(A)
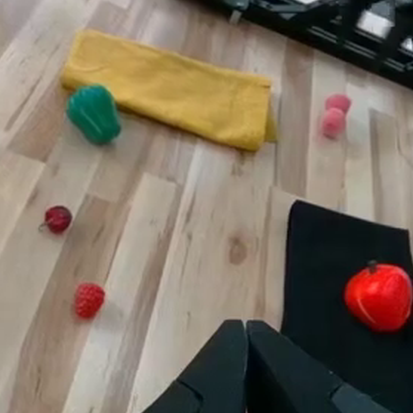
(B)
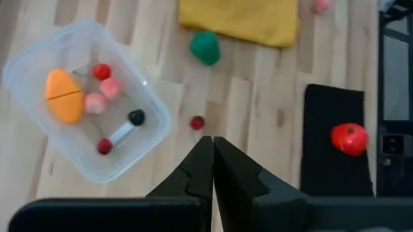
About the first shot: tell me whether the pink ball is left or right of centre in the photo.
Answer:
Right.
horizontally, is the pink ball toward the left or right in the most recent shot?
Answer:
Left.
